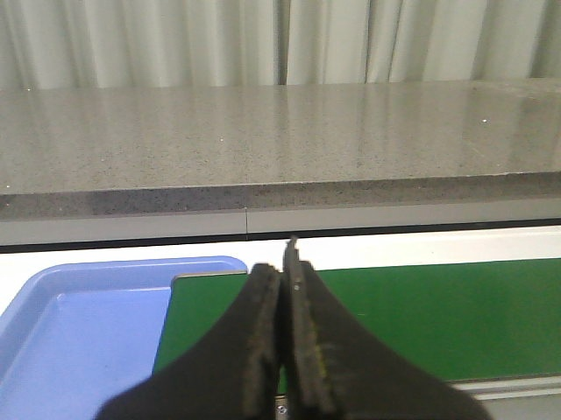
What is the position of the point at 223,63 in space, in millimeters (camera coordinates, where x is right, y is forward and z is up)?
(-157, 1178, 348)

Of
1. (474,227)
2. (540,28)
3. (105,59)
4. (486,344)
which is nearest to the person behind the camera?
(486,344)

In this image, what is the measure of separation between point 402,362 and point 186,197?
1.829ft

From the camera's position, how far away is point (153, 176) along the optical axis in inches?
24.88

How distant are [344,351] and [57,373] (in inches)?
17.62

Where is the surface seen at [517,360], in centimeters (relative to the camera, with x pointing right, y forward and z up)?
(19.1, 35.0, -13.8)

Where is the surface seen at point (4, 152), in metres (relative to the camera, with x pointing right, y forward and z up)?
(-0.457, 0.717, 0.063)

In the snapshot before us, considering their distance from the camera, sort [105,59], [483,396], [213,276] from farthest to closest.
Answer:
[105,59] → [213,276] → [483,396]

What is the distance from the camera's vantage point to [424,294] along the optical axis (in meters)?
0.425

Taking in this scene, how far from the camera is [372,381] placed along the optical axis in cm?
6.5

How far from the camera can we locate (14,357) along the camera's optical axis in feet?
1.434

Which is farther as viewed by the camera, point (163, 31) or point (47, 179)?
point (163, 31)

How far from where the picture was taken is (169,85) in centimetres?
119.1

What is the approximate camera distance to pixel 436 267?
1.524ft

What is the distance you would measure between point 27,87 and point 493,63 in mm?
1315

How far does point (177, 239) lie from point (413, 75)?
93.5 centimetres

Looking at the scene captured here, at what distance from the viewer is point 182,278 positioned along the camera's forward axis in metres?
0.451

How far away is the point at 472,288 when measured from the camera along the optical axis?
17.03 inches

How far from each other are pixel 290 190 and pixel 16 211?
0.377m

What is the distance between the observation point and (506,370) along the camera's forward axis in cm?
34.3

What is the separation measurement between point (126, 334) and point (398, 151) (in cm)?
48.8

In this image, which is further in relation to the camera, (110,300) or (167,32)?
(167,32)
